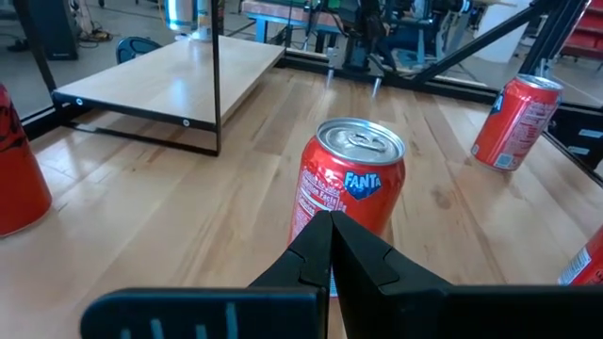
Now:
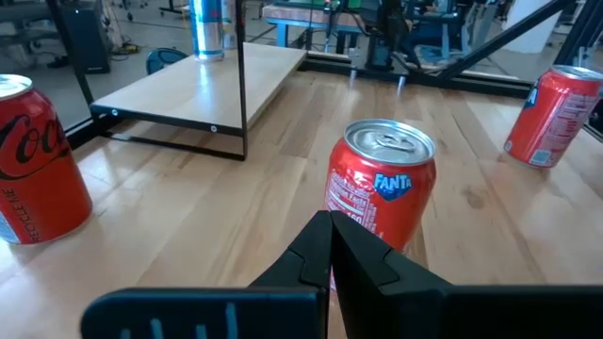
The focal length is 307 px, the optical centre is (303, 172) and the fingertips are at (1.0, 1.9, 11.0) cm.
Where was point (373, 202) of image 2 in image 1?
[343, 200]
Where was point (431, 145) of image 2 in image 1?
[401, 145]
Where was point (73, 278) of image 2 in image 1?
[28, 276]
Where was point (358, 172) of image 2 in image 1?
[329, 170]
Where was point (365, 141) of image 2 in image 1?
[337, 140]
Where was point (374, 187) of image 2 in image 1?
[344, 186]
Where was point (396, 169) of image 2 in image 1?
[366, 167]
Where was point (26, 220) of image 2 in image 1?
out of view
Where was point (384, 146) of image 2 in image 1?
[356, 145]
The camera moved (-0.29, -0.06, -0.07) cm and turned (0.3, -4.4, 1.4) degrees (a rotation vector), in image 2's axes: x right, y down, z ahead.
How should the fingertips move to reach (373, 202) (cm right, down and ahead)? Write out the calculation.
Same point in image 1: (343, 200)
Lens distortion: small
With the camera's turn undone = (343, 200) rotated by (-0.3, 4.4, -1.4) degrees = (368, 201)
Shift in x = 368 - 373 = -5 px, too small to triangulate
Estimated depth ≈ 16.9 cm
Right of the camera = (x - centre x) · depth / focal length = (373 - 303) · 16.9 / 307 = 3.9 cm
Down from the camera = (y - centre y) · depth / focal length = (202 - 172) · 16.9 / 307 = 1.7 cm
Offset = (right, down, depth) - fingertips = (3.9, 1.7, 16.9) - (1.0, 1.9, 11.0) = (2.9, -0.2, 5.9) cm
If I closed now, would that point be between the fingertips? no
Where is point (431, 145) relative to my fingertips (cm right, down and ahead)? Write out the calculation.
Same point in image 1: (401, 145)
Lens distortion: small
With the camera's turn undone = (401, 145) rotated by (-0.3, 4.4, -1.4) degrees = (427, 143)
Shift in x = 427 - 431 = -4 px, too small to triangulate
Estimated depth ≈ 18.3 cm
Right of the camera = (x - centre x) · depth / focal length = (431 - 303) · 18.3 / 307 = 7.6 cm
Down from the camera = (y - centre y) · depth / focal length = (145 - 172) · 18.3 / 307 = -1.6 cm
Offset = (right, down, depth) - fingertips = (7.6, -1.6, 18.3) - (1.0, 1.9, 11.0) = (6.6, -3.5, 7.3) cm
If I closed now, would that point be between the fingertips? no
